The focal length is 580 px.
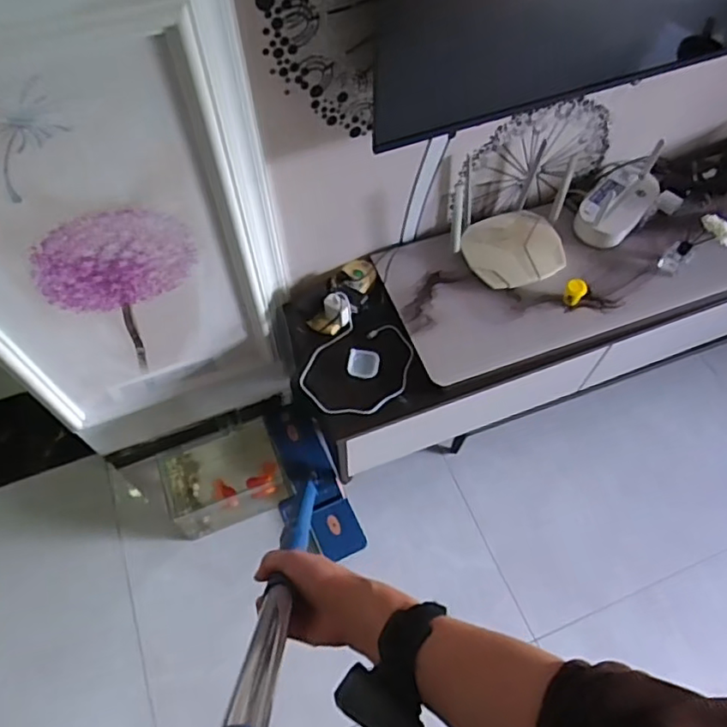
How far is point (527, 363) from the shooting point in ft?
3.688

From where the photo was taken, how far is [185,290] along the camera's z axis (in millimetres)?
1029

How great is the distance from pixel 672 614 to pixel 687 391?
0.591 meters

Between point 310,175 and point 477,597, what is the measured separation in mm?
964

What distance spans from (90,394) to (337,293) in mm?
533

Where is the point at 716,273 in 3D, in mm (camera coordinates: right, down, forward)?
(746, -190, 1230)

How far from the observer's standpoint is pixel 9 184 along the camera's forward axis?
0.747 meters

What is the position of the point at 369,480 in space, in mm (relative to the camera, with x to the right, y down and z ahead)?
(14, 290, 1440)

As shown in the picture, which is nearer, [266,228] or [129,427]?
[266,228]

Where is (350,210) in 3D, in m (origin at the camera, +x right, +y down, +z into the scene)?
(-0.025, -0.291, 1.106)

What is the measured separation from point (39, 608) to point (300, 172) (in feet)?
3.647

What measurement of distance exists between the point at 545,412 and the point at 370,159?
2.649 ft

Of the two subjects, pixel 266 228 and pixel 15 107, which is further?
pixel 266 228

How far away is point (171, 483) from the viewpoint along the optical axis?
4.482 feet

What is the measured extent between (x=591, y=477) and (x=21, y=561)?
4.494 ft

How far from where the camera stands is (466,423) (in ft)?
4.731

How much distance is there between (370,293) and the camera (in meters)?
1.172

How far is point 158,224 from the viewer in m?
0.884

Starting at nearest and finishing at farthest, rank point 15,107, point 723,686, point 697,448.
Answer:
point 15,107 → point 723,686 → point 697,448

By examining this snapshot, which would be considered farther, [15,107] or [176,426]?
[176,426]

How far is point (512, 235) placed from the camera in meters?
1.217

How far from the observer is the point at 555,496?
1.409 m

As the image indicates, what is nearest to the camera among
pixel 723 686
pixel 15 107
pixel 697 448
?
pixel 15 107
